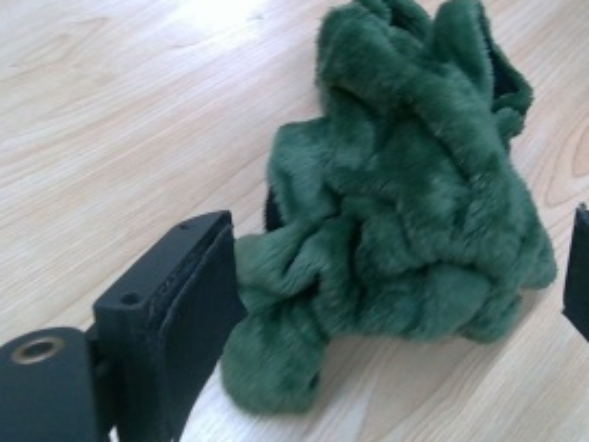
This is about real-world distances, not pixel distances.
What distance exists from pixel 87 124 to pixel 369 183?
0.179 m

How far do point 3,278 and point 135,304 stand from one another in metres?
0.190

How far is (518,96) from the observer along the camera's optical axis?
0.593 feet

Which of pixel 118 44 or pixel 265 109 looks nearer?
pixel 265 109

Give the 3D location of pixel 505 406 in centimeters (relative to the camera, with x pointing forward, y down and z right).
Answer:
(18.9, 7.8, 8.9)

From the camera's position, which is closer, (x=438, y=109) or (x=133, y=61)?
(x=438, y=109)

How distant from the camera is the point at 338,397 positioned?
19.5cm

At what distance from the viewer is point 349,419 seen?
19.1 cm

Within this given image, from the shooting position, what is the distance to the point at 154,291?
71mm

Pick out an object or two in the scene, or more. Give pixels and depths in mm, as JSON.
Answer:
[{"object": "cloth", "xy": [403, 202], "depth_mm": 139}]

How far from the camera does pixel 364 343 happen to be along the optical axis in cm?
20.5

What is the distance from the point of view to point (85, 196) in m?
0.246

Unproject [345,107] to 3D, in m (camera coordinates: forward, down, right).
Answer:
(0.177, -0.043, 0.020)

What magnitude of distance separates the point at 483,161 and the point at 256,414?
13.4 centimetres

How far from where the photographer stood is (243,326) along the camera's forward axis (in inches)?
6.88

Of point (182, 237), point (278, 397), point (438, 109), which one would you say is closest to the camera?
point (182, 237)

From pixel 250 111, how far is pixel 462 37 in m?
0.142

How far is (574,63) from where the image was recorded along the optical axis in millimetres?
281
